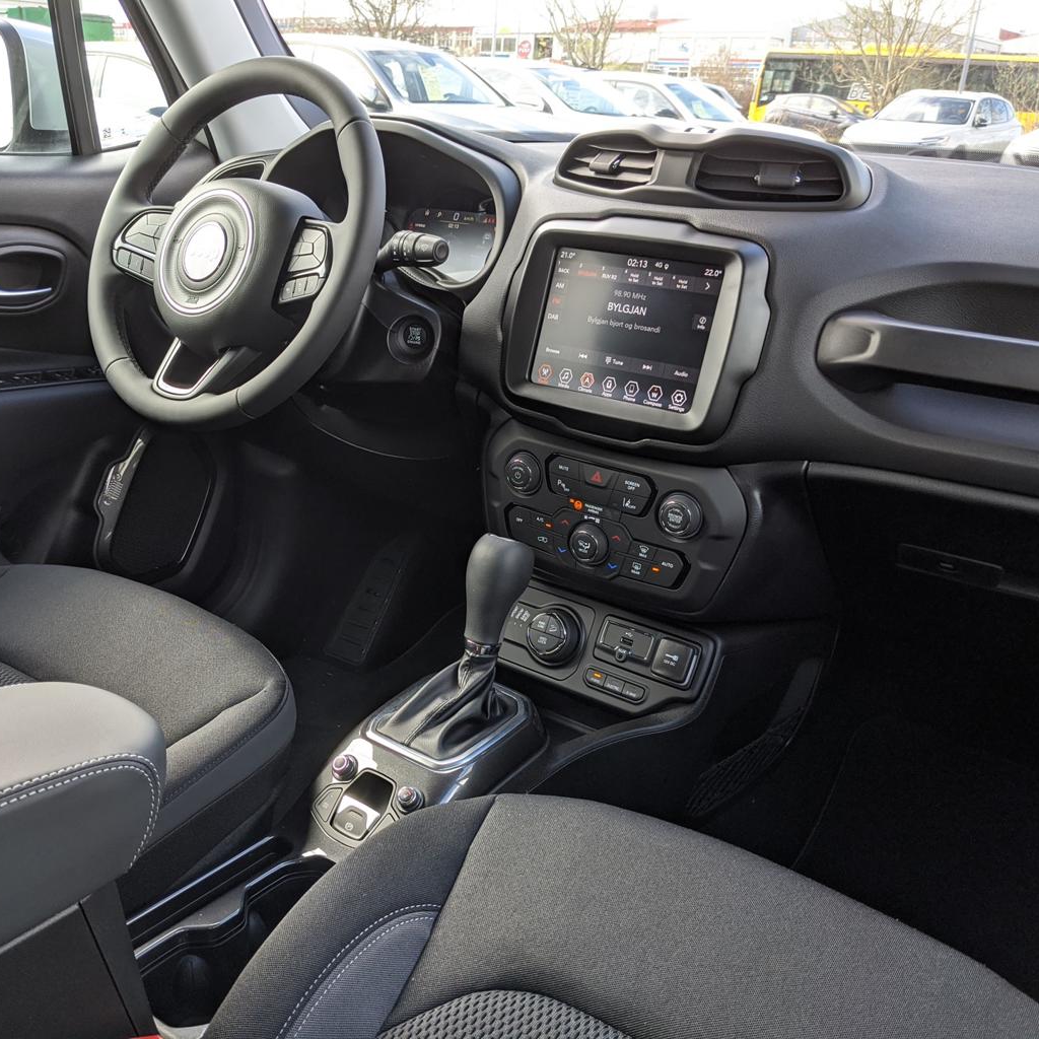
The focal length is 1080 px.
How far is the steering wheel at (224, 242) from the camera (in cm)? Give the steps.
Endpoints: (237, 63), (237, 423)
Physical size ≈ 35.9 cm
Apparent size = 423 - 63 = 360 px
Depth = focal length · physical size / apparent size = 1080 · 35.9 / 360 = 107.7 cm
